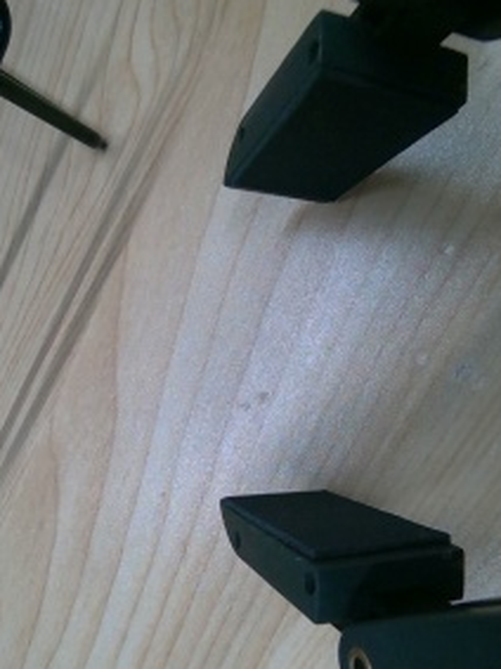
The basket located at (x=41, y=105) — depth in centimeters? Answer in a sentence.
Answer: It's roughly 11.9 cm from the lens.
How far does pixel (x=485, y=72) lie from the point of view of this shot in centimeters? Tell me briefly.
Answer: Roughly 9.8 cm.
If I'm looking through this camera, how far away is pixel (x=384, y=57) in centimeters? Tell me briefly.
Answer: 7.0 cm or so.
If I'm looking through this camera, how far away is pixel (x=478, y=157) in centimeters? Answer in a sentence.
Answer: Its depth is about 9.7 cm.
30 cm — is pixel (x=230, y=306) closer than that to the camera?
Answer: yep
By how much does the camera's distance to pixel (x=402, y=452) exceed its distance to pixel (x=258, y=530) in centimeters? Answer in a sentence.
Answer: Pixel (x=402, y=452) sits 2.2 cm further back.
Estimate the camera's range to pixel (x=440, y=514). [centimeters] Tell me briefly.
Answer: Looks like 9.3 cm.
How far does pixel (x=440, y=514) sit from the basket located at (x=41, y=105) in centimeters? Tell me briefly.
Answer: Roughly 12.1 cm.
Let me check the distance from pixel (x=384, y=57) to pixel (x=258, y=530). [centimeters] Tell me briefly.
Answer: 6.7 cm or so.
